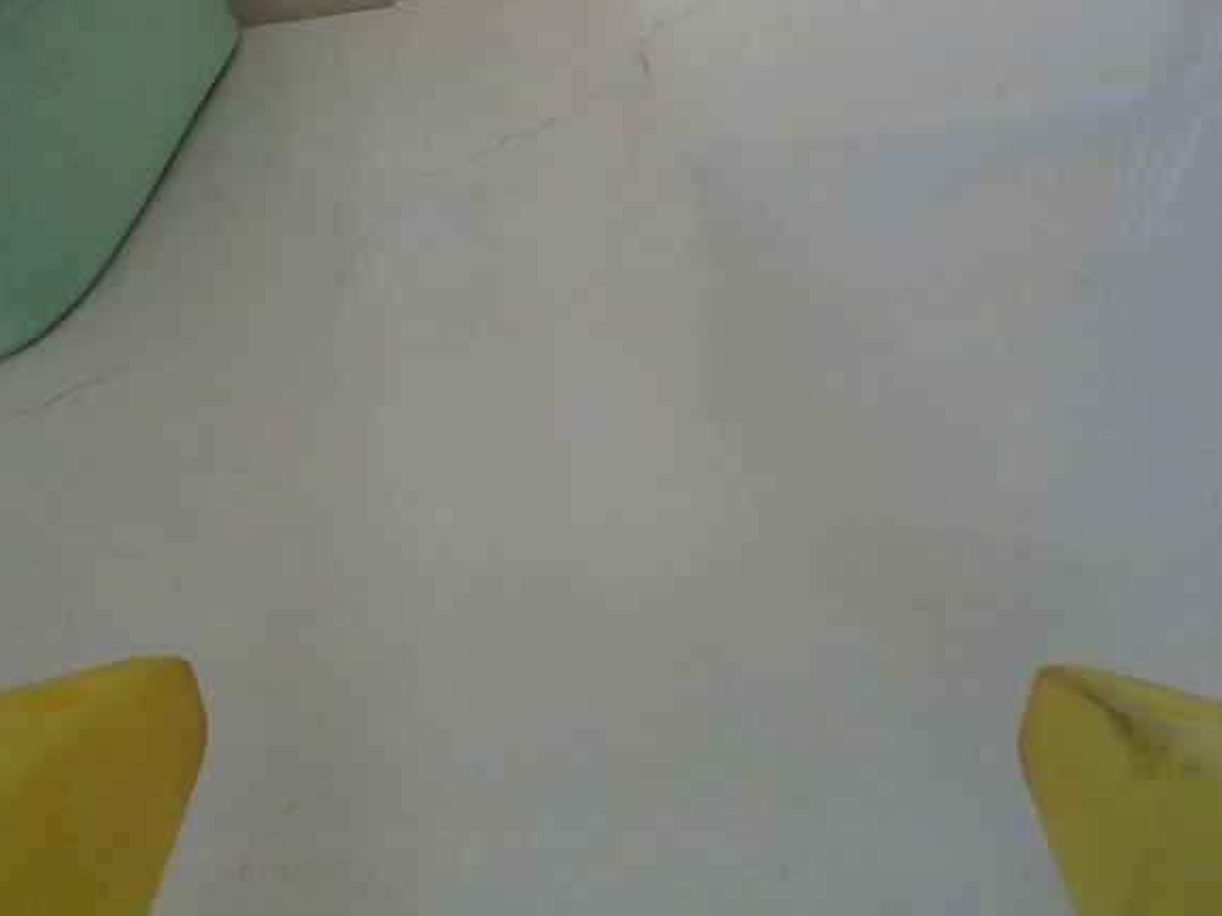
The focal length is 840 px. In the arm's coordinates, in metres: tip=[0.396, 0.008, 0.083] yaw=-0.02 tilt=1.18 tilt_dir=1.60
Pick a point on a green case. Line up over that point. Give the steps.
Green case: pixel (32, 128)
Spot straight below the gripper: (655, 852)
Offset right in the image ≈ -0.177 m
Offset up in the image ≈ 0.185 m
Image right, in the arm's axes = (cos(yaw), sin(yaw)) = (cos(-0.02), sin(-0.02)) = (1.000, -0.020)
Image up, in the arm's axes = (-sin(yaw), cos(yaw)) = (0.020, 1.000)
Move = offset right × image right + offset up × image up = -0.177 × (1.000, -0.020) + 0.185 × (0.020, 1.000) = (-0.173, 0.189) m
Goal = tip + move = (0.396, 0.008) + (-0.173, 0.189) = (0.223, 0.197) m
Length of the move = √((-0.173)² + 0.189²) = 0.256 m
Already lined up (within 0.02 m)? 0.256 ≥ 0.02, so no
